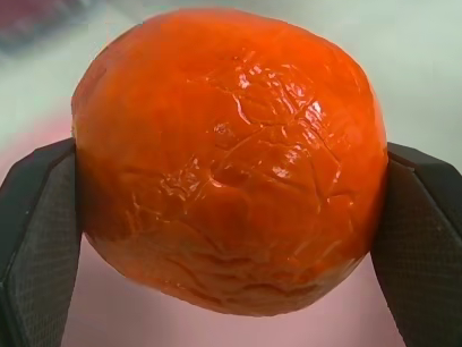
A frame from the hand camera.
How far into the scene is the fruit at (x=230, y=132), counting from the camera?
7.4 cm

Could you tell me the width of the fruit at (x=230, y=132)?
5.8 cm

